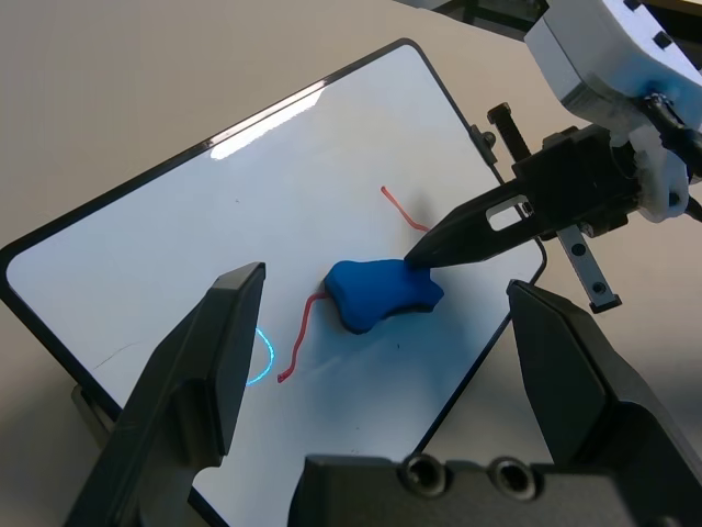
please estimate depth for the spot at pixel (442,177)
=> 27.2 cm
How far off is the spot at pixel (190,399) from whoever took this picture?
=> 7.6 cm
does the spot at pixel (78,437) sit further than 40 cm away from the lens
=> no
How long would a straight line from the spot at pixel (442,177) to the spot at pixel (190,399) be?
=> 22.8 cm
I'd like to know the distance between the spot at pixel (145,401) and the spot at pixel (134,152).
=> 32.7 cm
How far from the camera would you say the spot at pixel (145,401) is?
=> 7.1 cm
